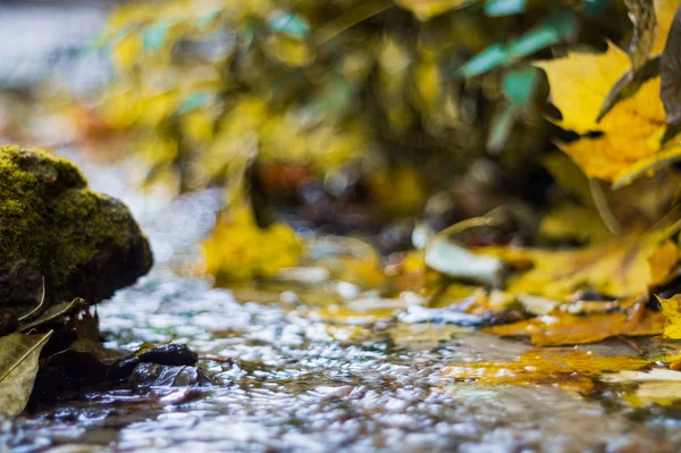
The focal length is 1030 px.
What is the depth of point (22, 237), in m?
0.577
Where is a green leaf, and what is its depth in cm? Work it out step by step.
Pixel: (522, 44)
Opposite edges: (459, 74), (576, 19)
Apparent size = sqrt((576 - 459)**2 + (74 - 19)**2) = 129 px
Actual size ~ 9.4 cm
Distance = focal length * actual size / apparent size = 1030 * 9.4 / 129 = 75.1 cm
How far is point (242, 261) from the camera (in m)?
0.910
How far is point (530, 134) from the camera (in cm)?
99.1
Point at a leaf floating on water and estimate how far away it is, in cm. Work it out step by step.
Pixel: (547, 370)
Opposite edges: (445, 372), (647, 363)
Apparent size = sqrt((647 - 445)**2 + (372 - 363)**2) = 202 px
Actual size ~ 10.9 cm
Distance = focal length * actual size / apparent size = 1030 * 10.9 / 202 = 55.6 cm
